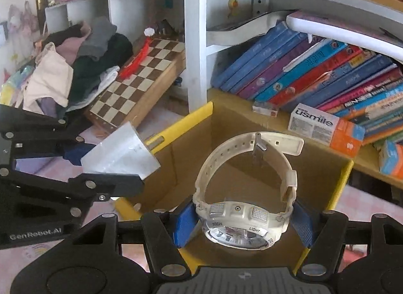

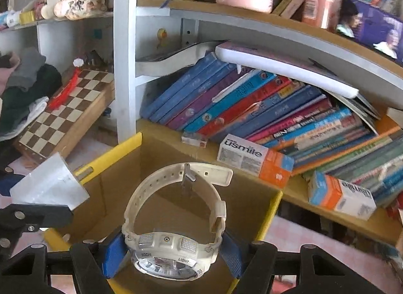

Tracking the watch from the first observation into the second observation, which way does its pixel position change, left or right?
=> Left
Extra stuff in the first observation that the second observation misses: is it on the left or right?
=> Left
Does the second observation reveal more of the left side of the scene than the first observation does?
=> No
